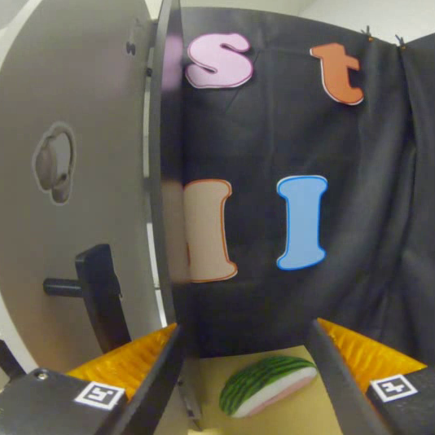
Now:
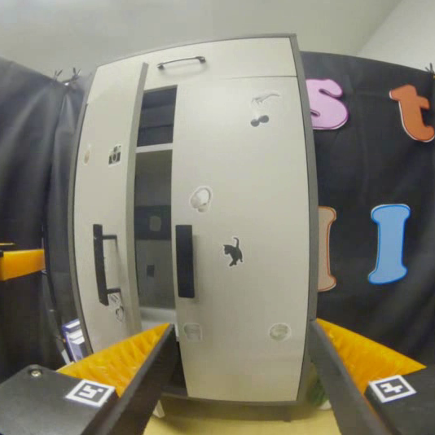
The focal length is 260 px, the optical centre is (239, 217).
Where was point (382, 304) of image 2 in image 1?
[296, 293]
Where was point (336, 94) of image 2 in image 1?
[242, 49]
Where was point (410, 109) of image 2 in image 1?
[335, 68]
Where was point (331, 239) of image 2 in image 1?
[227, 218]
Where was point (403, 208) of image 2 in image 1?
[319, 181]
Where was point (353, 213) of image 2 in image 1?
[254, 187]
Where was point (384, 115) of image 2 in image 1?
[301, 73]
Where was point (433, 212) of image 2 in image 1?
[357, 185]
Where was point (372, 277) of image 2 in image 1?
[282, 262]
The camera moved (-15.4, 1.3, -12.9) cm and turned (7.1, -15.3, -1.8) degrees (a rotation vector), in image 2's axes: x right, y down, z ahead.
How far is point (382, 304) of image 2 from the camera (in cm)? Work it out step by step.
Same point in image 1: (296, 293)
Lens distortion: too large to triangulate
Depth by eye ≈ 81.6 cm
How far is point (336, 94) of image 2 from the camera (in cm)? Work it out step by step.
Same point in image 1: (242, 49)
Lens distortion: too large to triangulate
Depth by eye ≈ 81.0 cm
